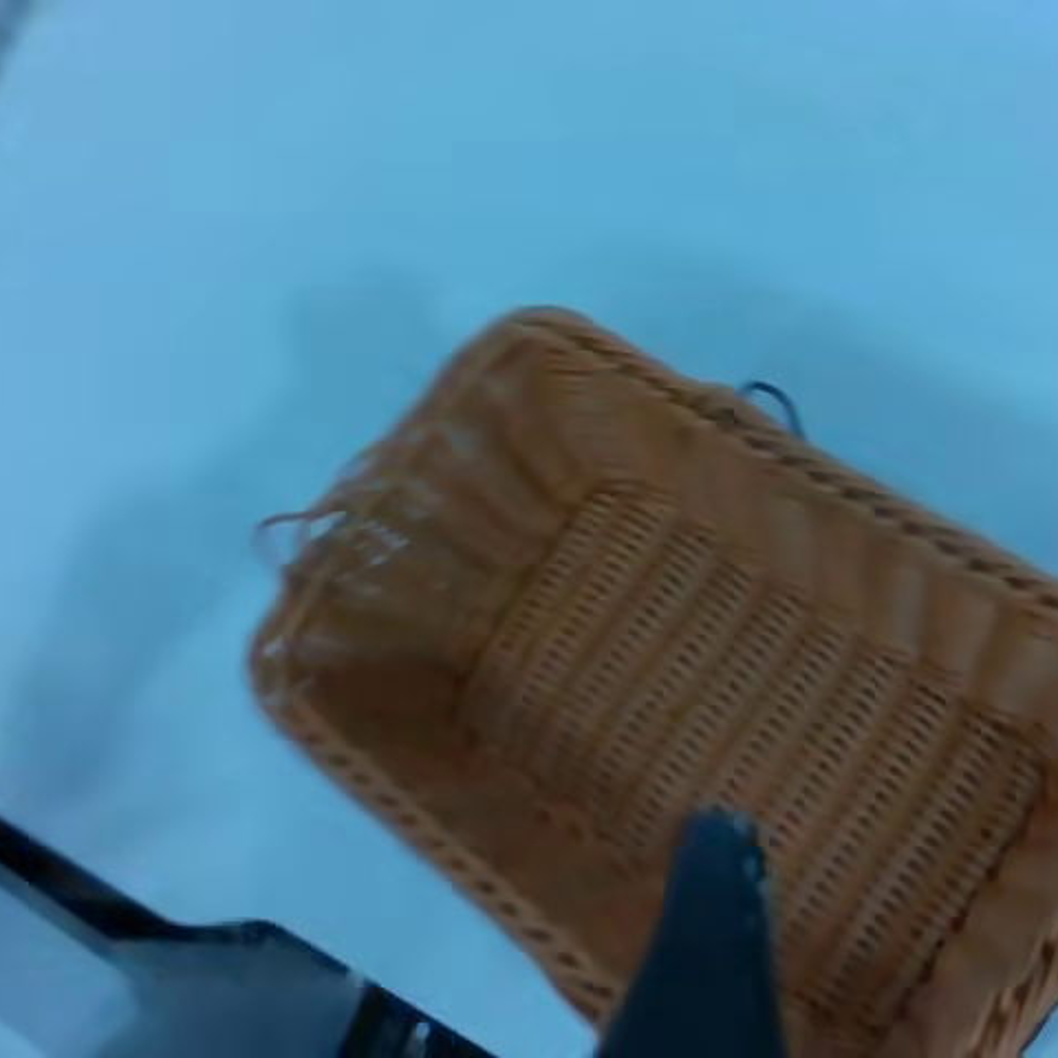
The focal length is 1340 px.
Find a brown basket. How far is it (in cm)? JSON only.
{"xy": [748, 686], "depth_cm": 56.1}
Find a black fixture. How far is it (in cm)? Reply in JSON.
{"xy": [153, 970], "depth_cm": 119.3}
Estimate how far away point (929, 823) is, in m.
0.524
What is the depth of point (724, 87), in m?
0.694
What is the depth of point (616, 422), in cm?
54.6
